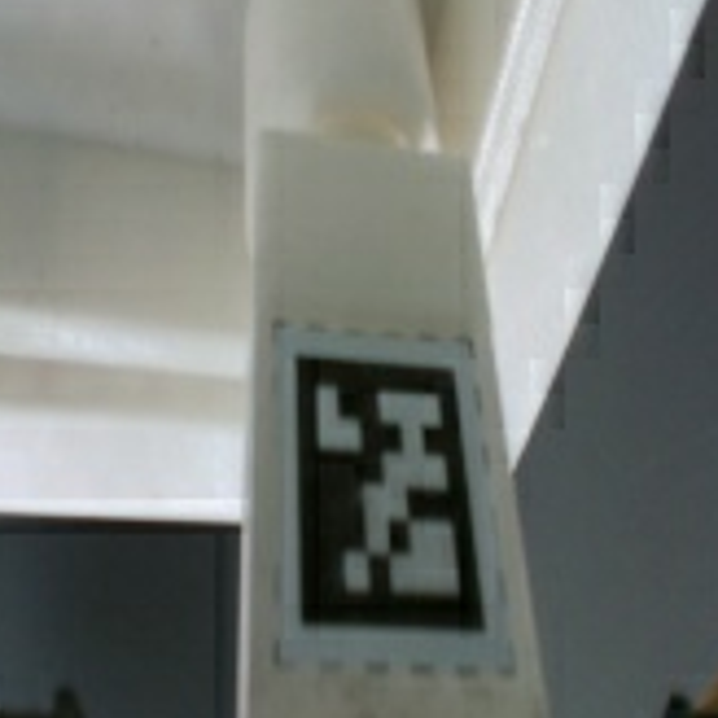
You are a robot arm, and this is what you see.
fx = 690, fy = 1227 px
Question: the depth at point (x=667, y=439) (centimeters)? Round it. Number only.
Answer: 21

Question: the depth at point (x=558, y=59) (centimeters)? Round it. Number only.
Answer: 11

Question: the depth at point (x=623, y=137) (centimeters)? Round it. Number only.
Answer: 11

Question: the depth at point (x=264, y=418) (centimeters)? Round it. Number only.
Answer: 8

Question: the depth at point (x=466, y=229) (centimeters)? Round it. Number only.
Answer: 10

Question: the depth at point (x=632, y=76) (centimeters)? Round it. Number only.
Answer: 11

